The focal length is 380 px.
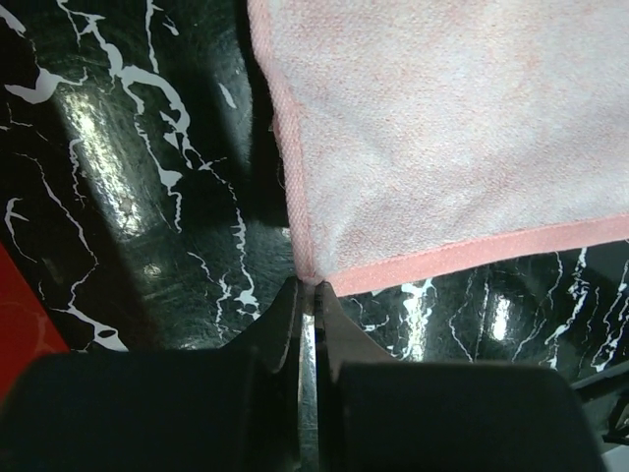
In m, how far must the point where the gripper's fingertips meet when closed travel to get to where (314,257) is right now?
0.017

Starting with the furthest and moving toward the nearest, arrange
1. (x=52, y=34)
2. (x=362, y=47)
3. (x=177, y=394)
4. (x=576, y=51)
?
(x=576, y=51)
(x=362, y=47)
(x=52, y=34)
(x=177, y=394)

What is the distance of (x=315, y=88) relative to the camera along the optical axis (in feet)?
0.477

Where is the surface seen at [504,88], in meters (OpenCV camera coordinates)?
(0.083, -0.067, 0.167)

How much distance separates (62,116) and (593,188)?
0.816ft

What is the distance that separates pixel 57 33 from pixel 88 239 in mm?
74

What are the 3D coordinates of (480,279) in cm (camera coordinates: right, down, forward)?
(10.2, 2.5, 23.7)

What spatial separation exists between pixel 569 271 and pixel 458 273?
0.095m

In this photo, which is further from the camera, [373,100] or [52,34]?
[373,100]

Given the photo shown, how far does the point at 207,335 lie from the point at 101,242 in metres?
0.070

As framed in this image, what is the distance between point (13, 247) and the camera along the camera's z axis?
14.7 centimetres

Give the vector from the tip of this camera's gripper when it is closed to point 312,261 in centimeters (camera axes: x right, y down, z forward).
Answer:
(0.0, -1.1, 0.6)

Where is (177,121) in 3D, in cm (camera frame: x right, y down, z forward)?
(-5.2, -4.4, 14.3)

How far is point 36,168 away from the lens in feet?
0.449

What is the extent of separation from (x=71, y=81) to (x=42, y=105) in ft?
0.043

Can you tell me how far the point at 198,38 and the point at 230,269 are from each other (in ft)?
0.319

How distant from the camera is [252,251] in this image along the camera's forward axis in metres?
0.180

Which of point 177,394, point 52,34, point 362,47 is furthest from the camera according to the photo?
point 362,47

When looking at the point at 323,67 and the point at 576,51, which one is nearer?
the point at 323,67

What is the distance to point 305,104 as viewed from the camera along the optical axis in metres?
0.147

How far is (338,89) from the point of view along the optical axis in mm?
147

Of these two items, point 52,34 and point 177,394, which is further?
point 52,34

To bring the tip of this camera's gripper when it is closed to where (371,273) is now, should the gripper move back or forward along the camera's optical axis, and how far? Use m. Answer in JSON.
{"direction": "forward", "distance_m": 0.030}

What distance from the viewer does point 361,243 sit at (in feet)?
0.562

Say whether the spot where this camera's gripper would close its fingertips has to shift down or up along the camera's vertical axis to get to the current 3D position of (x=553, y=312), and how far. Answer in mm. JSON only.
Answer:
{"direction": "down", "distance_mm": 34}

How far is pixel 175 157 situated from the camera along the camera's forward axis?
0.150m

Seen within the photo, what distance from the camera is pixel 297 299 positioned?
0.117 m
